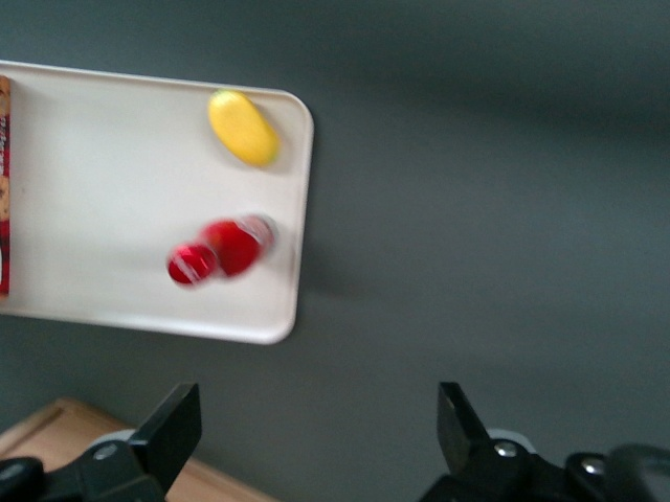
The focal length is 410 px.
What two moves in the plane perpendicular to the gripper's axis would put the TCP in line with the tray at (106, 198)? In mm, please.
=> Left 247 mm, up 75 mm
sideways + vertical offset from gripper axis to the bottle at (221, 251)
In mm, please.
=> Left 80 mm, up 34 mm
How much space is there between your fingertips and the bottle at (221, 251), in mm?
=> About 177 mm
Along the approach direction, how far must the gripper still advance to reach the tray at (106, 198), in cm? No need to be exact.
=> About 29 cm
